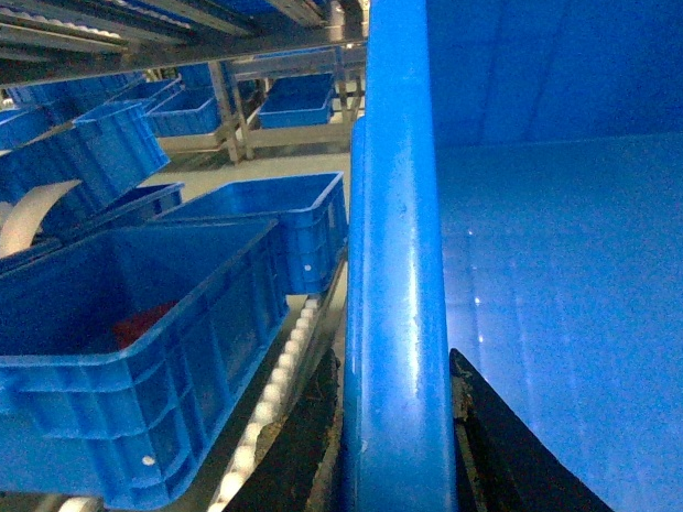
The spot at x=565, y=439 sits 0.203 m from the camera.
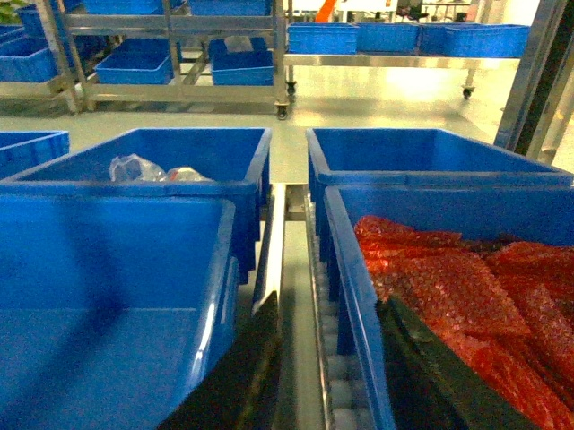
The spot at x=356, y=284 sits 0.260 m from the camera.
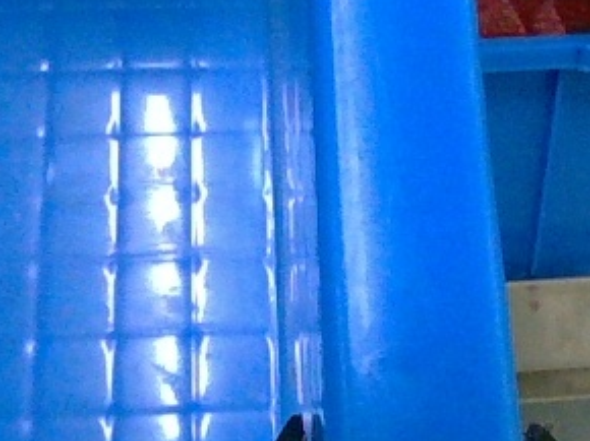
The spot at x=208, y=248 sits 0.233 m from the camera.
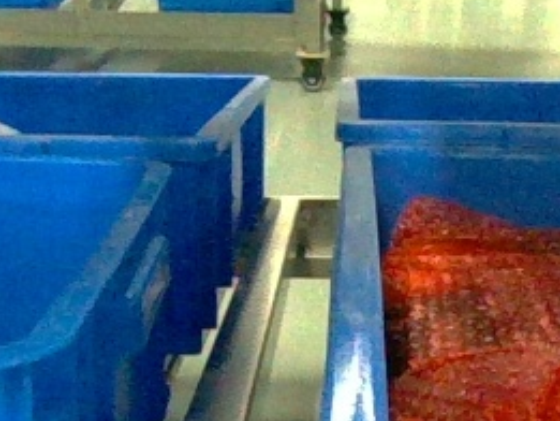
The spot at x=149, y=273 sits 0.406 m from the camera.
